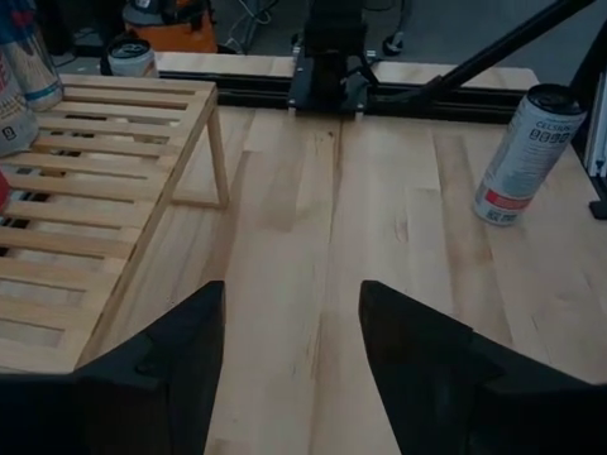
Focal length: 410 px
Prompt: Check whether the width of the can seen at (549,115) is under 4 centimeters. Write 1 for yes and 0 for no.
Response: 0

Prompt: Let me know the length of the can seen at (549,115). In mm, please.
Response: I'd guess 157 millimeters.

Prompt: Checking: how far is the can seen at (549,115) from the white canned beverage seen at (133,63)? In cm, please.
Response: About 45.2 centimeters, straight-line.

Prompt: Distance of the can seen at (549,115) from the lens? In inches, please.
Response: Around 15.0 inches.

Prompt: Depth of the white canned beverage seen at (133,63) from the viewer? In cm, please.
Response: About 49.7 centimeters from the camera.

